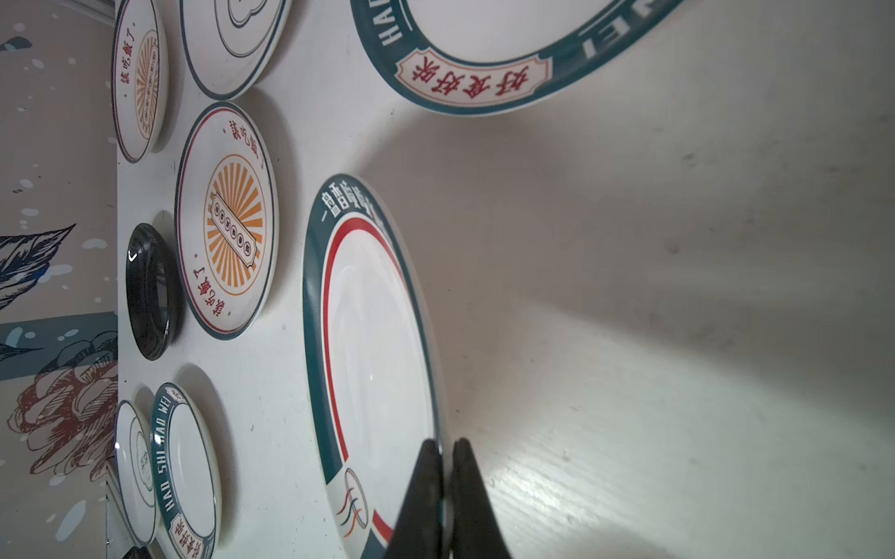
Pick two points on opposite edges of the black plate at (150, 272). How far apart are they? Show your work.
True size ≈ 14.3 cm
Edges: (145, 223), (160, 355)
Size in pixels = √((160 − 145)² + (355 − 223)²) = 133 px
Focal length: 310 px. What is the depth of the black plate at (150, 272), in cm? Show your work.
Distance from the camera = focal length × true size / size in pixels = 310 × 14.3 / 133 = 33.3 cm
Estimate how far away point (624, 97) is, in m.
0.115
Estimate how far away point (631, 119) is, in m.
0.113
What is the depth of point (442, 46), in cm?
15.0
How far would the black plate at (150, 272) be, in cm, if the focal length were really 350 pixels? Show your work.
Distance from the camera = focal length × true size / size in pixels = 350 × 14.3 / 133 = 37.6 cm
